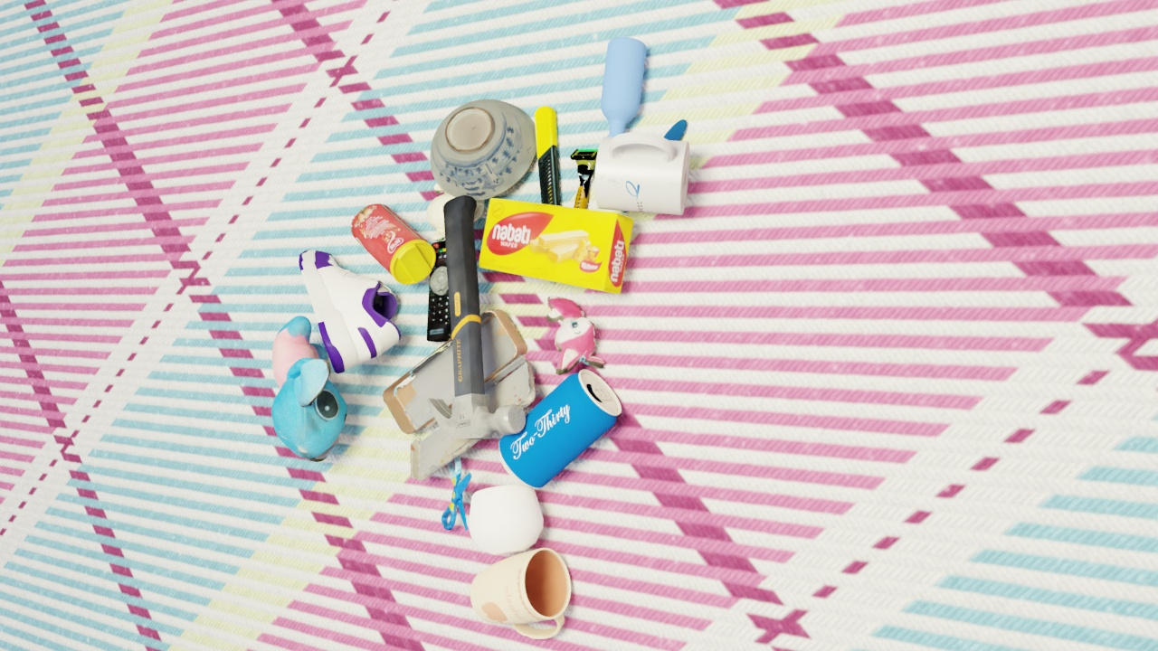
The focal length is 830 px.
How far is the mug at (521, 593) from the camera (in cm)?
100.5
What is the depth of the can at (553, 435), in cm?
99.5
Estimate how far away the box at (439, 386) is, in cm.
108.1
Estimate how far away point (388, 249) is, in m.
1.112
